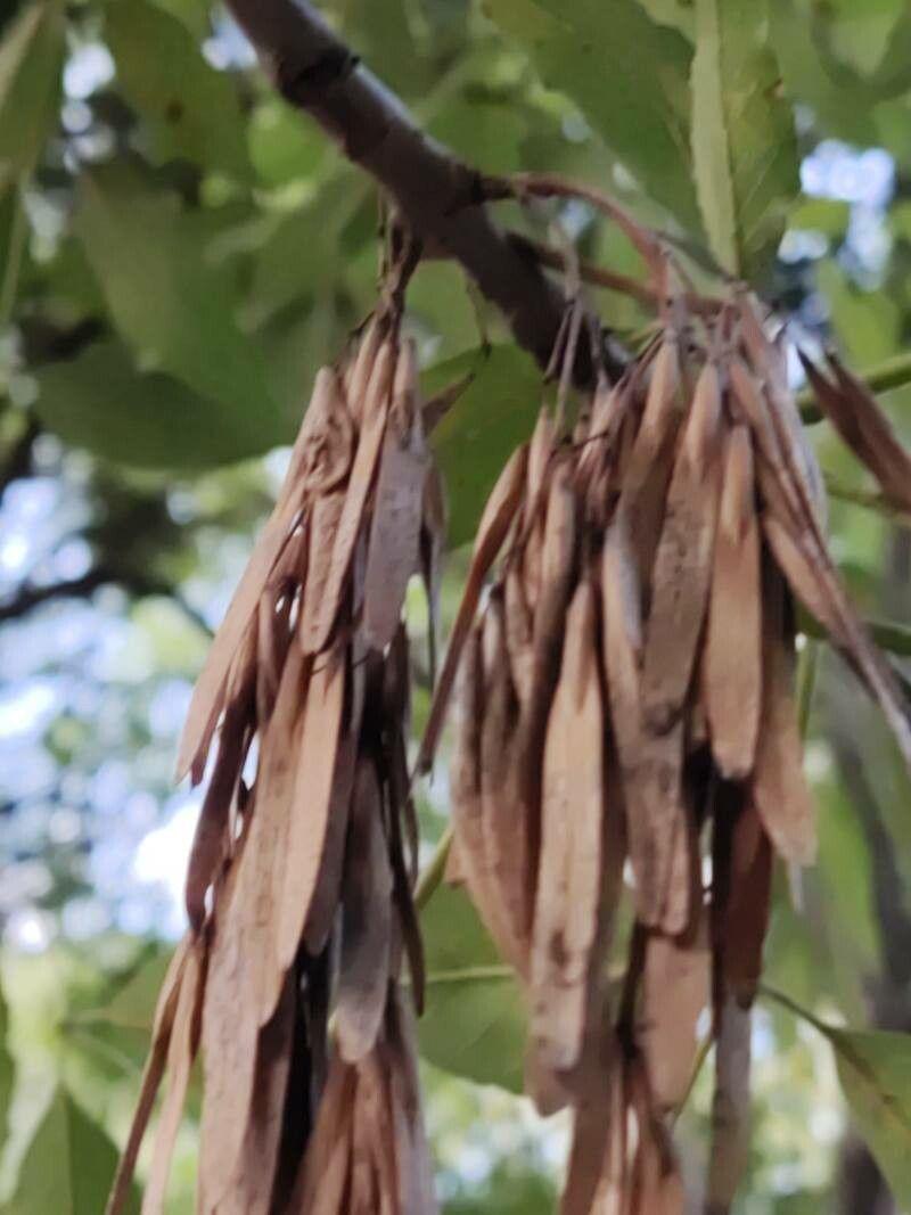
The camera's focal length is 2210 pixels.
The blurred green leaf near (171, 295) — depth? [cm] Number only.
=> 25.5
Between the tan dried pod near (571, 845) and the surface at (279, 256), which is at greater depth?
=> surface at (279, 256)
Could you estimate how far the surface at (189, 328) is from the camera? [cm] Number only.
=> 25.1
